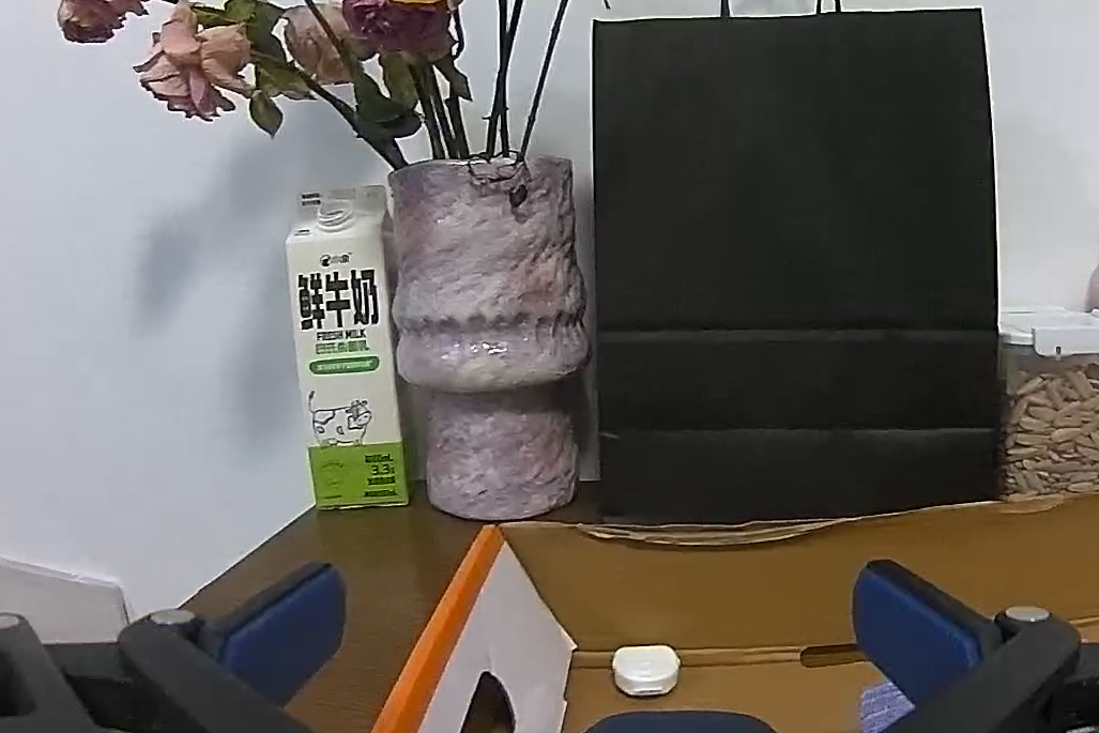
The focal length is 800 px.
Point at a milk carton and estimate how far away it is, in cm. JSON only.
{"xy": [346, 351], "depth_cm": 55.1}
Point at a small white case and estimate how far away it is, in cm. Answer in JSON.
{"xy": [646, 670], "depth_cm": 32.0}
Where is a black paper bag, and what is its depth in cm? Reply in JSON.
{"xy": [794, 264], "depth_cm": 47.8}
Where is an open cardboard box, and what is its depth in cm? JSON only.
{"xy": [821, 565], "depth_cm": 33.2}
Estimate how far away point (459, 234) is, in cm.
49.2
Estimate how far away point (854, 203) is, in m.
0.464
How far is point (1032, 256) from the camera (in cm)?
55.2
